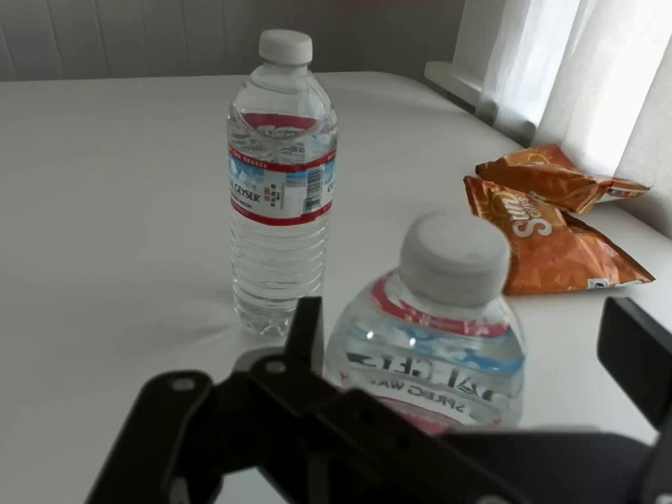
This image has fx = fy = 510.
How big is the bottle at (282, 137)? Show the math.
Actual size ≈ 18.3 cm
Edge pixels: (278, 30), (289, 322)
Size in the image = √((289 − 278)² + (322 − 30)²) = 292 px
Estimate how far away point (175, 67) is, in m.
0.96
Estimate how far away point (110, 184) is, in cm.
50.3
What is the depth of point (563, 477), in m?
0.09
